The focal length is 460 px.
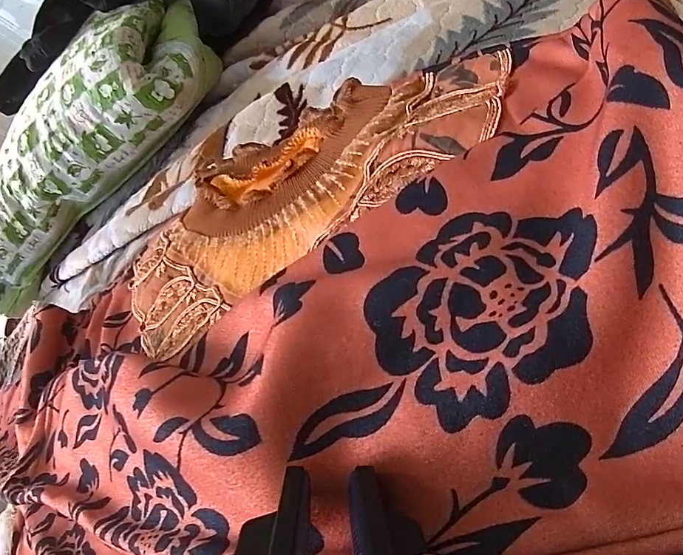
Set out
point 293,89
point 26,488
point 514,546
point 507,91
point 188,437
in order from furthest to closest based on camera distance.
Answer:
point 293,89, point 26,488, point 507,91, point 188,437, point 514,546

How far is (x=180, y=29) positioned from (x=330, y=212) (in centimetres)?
40.4

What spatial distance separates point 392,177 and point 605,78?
106mm

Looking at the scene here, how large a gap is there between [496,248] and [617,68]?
0.257ft

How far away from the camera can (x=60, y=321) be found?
0.35 meters

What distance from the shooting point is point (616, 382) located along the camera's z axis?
0.309 ft

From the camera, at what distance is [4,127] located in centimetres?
98.0

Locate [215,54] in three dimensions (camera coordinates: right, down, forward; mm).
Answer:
(-140, -265, 469)

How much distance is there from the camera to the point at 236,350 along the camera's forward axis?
0.18 metres

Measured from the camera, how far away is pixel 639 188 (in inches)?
4.12

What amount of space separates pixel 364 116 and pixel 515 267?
0.481ft

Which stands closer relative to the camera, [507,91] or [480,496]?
[480,496]

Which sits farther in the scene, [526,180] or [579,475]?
[526,180]

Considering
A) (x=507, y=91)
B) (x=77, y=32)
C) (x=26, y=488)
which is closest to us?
(x=507, y=91)

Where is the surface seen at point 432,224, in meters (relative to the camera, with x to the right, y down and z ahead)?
(0.034, -0.020, 0.166)

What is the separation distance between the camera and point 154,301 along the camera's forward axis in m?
0.29

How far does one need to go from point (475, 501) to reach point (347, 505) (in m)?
0.04

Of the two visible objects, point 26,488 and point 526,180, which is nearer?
point 526,180

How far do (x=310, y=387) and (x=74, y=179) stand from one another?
1.555 feet

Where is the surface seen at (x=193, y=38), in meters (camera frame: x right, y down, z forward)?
(-0.160, -0.279, 0.445)

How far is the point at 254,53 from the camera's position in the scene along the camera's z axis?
18.23 inches

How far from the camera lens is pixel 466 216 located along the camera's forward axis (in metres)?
0.16

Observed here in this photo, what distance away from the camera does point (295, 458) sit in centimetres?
12.7
